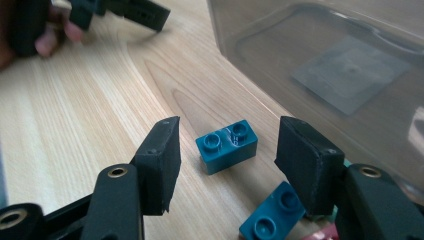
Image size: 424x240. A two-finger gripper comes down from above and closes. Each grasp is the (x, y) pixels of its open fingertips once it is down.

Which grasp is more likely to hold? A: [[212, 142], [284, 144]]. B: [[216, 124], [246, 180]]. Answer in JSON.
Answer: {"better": "B", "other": "finger_hits_object"}

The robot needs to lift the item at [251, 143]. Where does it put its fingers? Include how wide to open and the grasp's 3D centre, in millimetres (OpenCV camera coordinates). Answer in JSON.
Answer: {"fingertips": [[215, 127], [241, 180]], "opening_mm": 38, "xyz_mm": [10, 19, 130]}

